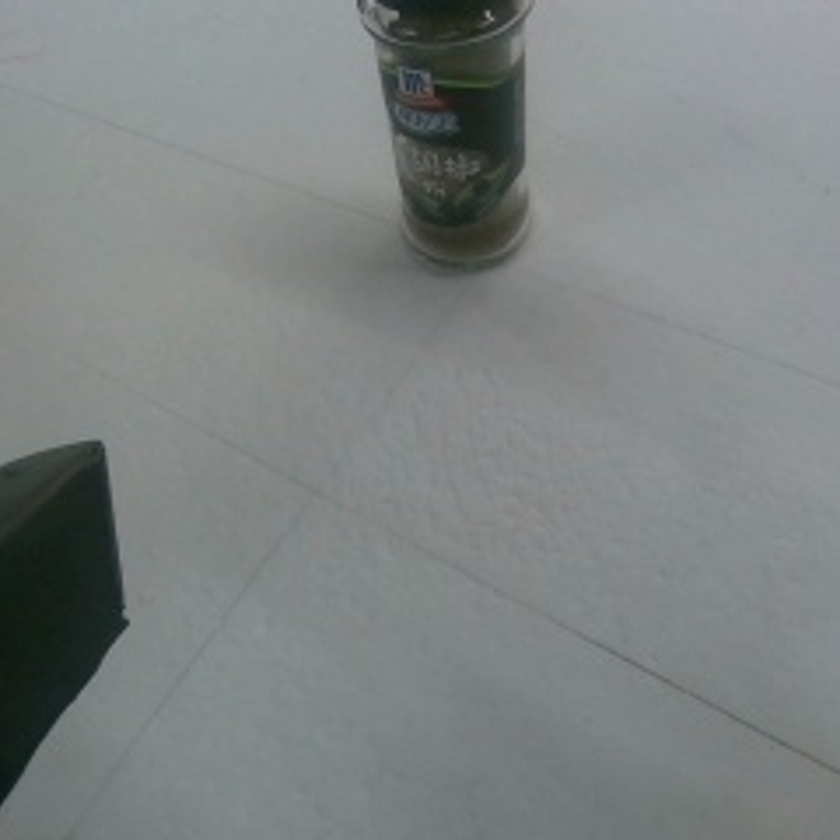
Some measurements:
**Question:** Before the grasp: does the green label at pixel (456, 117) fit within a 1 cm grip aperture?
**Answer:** No.

